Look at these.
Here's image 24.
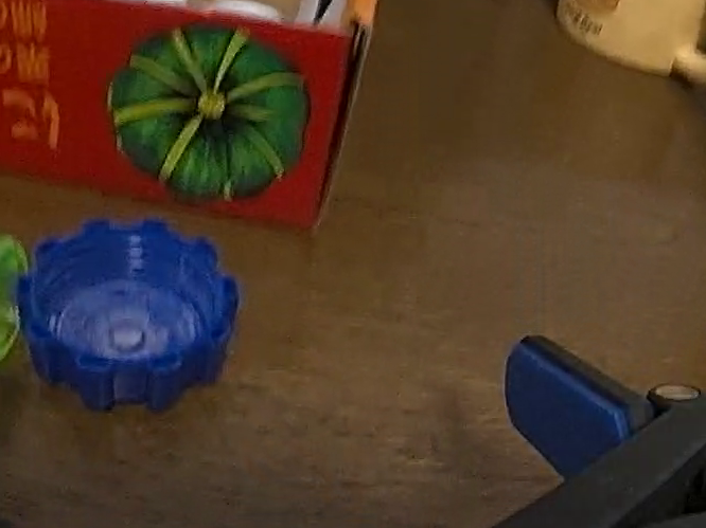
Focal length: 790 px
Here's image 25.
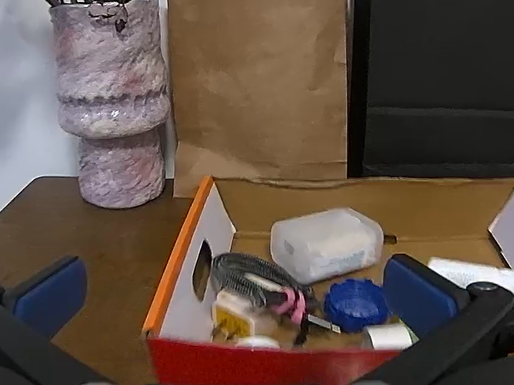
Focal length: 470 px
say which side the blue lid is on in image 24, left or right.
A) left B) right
A) left
